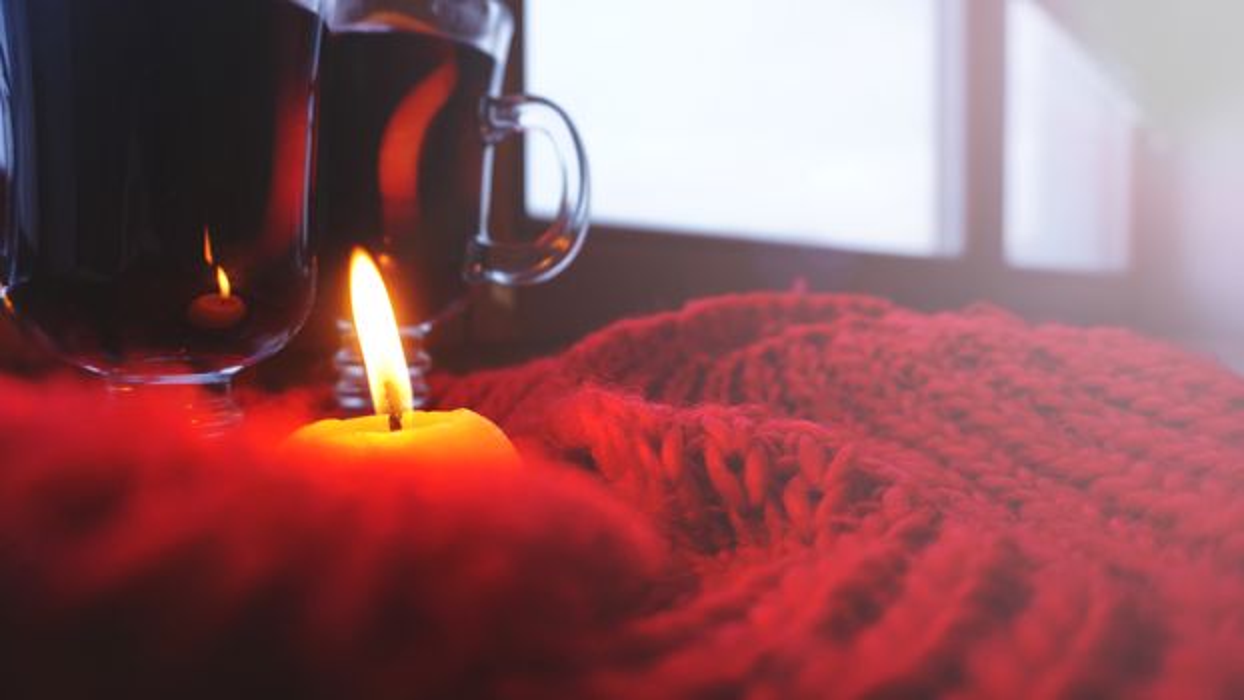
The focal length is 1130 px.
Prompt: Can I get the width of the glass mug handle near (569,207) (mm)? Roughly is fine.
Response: 32 mm

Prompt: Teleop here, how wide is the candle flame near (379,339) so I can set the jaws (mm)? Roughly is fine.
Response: I'd put it at 9 mm.

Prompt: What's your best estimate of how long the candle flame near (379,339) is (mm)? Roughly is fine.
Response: It measures roughly 35 mm.

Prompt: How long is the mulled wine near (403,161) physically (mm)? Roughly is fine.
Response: Probably 83 mm.

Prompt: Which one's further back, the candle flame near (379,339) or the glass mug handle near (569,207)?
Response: The more distant is the glass mug handle.

